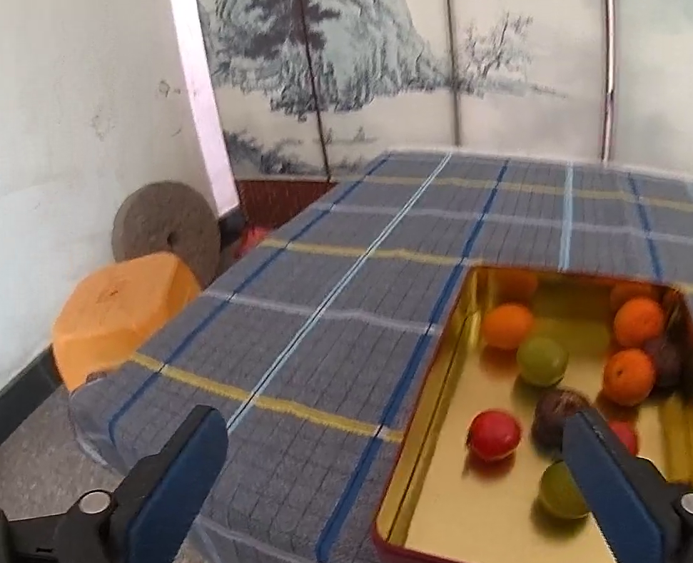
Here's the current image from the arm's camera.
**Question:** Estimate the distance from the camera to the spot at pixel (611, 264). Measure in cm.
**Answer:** 38 centimetres

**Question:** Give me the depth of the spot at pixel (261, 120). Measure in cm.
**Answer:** 157 centimetres

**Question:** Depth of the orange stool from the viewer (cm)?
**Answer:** 76 centimetres

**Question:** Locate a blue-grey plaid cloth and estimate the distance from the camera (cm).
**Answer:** (364, 260), 46 centimetres

